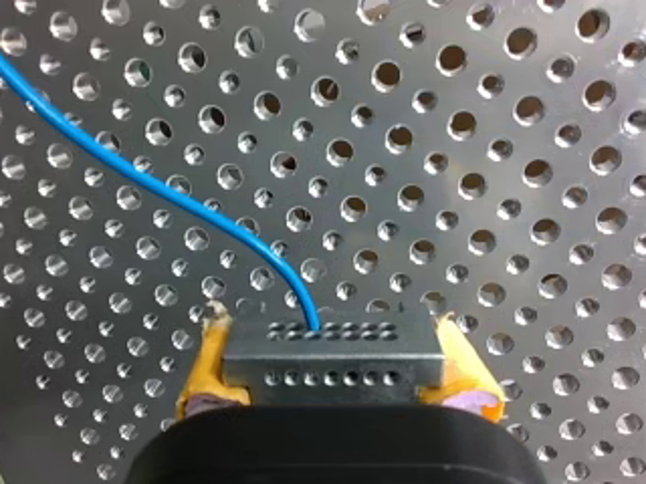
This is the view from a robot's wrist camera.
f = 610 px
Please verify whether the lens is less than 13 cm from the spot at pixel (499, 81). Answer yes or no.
no

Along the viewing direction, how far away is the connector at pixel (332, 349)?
Its depth is about 11 cm.

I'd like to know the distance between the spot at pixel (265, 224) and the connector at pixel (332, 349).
Roughly 11 cm in a straight line.

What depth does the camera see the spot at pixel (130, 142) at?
Roughly 21 cm from the viewpoint.

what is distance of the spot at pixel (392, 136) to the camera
Roughly 21 cm from the viewpoint.

